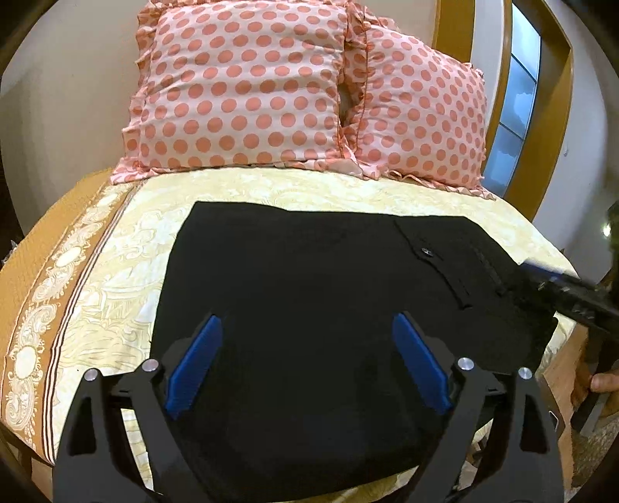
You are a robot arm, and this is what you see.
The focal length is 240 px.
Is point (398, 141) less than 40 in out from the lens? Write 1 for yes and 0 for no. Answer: 1
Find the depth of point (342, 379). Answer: ~12.3 cm
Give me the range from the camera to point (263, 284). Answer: ~17.1 cm
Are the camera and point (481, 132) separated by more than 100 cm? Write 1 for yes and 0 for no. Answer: 0
